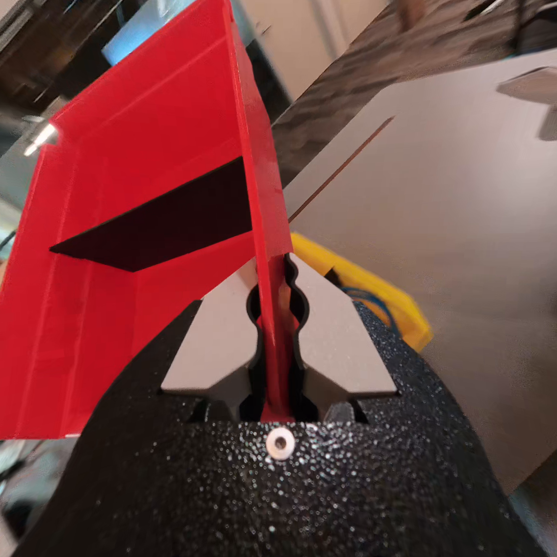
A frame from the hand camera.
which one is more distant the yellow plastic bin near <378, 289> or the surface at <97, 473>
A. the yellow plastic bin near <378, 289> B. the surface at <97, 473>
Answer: A
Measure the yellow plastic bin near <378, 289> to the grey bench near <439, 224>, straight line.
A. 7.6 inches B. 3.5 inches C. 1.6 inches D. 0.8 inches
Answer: A
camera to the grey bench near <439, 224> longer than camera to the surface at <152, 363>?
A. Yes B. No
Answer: A
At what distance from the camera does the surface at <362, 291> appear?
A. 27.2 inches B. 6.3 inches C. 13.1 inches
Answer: C
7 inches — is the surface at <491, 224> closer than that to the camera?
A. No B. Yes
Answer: A
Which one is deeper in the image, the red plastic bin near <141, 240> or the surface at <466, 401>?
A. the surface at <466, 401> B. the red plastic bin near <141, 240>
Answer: A
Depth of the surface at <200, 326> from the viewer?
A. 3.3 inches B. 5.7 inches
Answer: A
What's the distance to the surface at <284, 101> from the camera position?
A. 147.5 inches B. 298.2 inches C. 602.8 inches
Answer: A
